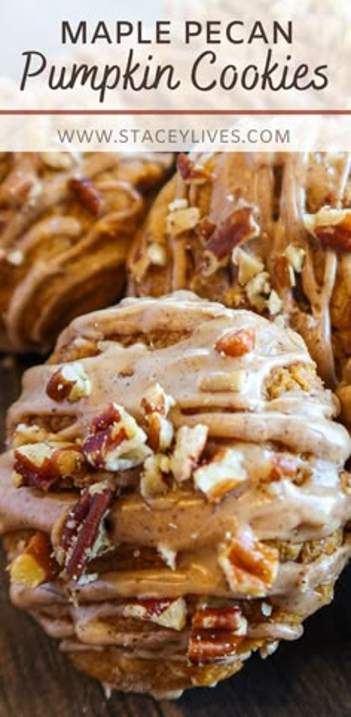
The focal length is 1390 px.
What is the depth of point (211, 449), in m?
0.25
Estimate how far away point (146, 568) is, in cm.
26.0
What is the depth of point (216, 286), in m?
0.30
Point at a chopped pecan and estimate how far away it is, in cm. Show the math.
Pixel: (84, 530)
Edge pixels: (69, 576), (101, 484)
Apparent size = √((101 - 69)² + (576 - 484)²) = 97 px
True size ≈ 1.8 cm
Distance from the camera = focal length · true size / apparent size = 1390 · 1.8 / 97 = 25.8 cm
